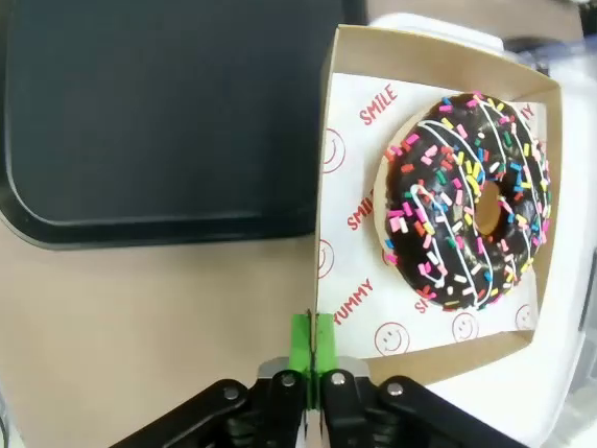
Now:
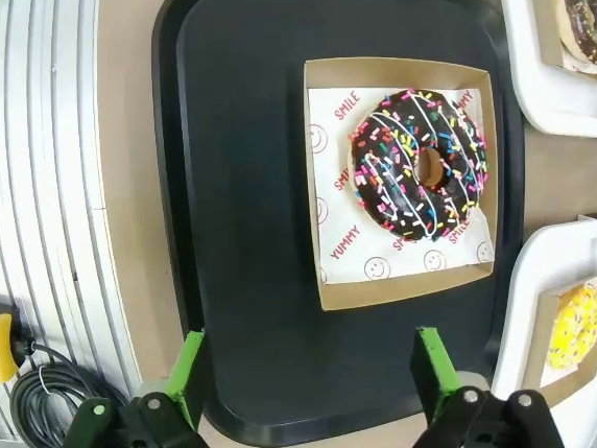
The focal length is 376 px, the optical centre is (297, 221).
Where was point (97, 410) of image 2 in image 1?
on the gripper
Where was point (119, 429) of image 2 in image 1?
on the gripper
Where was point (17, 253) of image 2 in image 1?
out of view
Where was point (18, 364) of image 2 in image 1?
out of view
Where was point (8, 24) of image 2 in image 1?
out of view
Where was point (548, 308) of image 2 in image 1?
hidden
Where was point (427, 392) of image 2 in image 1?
on the gripper
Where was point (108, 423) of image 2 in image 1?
on the gripper
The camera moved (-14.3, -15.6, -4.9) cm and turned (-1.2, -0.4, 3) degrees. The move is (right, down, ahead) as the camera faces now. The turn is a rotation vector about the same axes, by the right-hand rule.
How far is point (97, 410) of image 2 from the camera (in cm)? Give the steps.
In image 1: it moves with the camera, so can't triangulate
Depth: about 8.2 cm
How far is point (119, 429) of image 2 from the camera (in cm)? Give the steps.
In image 1: it moves with the camera, so can't triangulate
Depth: about 8.1 cm
